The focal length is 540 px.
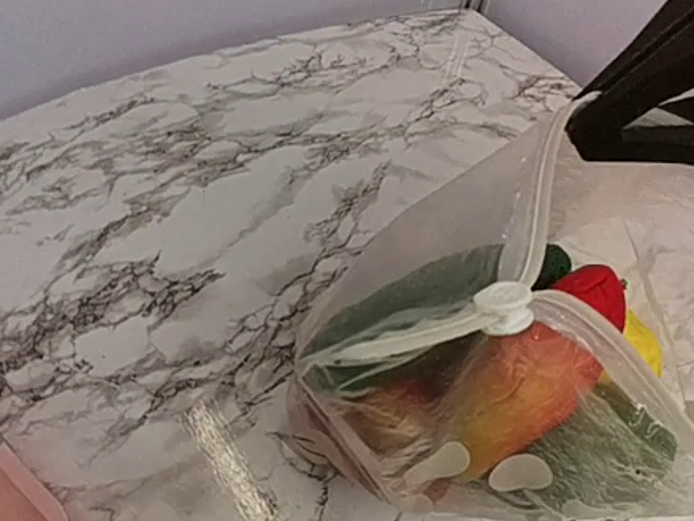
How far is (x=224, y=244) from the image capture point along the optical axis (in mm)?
423

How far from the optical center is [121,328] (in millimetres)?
364

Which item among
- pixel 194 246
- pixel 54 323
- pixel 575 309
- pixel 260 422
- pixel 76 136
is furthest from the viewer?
pixel 76 136

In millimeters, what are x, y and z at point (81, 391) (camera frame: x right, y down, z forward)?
(-183, 87, 329)

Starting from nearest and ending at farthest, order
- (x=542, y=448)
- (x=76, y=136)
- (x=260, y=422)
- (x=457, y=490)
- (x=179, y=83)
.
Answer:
(x=542, y=448) < (x=457, y=490) < (x=260, y=422) < (x=76, y=136) < (x=179, y=83)

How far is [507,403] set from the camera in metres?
0.16

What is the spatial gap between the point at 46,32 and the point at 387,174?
400mm

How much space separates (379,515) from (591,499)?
0.16m

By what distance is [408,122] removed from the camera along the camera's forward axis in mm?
556

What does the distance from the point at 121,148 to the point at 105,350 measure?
0.729 ft

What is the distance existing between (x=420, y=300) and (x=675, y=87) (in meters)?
0.10

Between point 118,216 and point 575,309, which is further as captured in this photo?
point 118,216

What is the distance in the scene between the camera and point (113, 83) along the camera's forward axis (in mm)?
552

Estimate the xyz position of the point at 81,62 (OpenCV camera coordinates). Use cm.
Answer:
(-30.4, -22.6, 53.3)

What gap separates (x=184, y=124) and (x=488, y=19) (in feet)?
1.84

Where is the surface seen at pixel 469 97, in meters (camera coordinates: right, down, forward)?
(0.144, -0.196, 0.607)

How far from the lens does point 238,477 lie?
308mm

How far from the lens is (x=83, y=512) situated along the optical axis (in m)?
0.28

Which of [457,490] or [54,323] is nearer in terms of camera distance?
[457,490]

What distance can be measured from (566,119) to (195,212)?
34.8 centimetres

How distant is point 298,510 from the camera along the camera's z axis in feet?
0.98

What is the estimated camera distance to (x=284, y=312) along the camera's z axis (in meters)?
0.39

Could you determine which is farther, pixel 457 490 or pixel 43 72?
pixel 43 72
